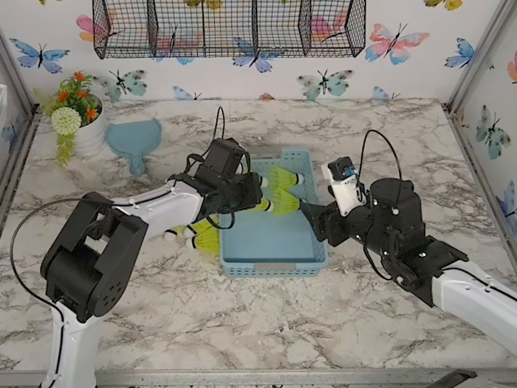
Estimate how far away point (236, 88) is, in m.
1.23
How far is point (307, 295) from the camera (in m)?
0.90
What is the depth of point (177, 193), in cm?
68.5
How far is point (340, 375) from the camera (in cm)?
82.2
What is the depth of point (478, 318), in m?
0.54
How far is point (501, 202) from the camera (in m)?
1.08
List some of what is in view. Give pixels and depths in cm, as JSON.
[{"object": "white pot with artificial plant", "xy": [75, 112], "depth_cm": 101.5}]
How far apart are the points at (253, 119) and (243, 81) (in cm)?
10.7
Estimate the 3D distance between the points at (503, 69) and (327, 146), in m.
0.45
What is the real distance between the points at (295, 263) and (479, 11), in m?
0.73
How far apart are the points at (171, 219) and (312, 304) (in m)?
0.40
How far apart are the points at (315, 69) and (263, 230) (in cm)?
46.4
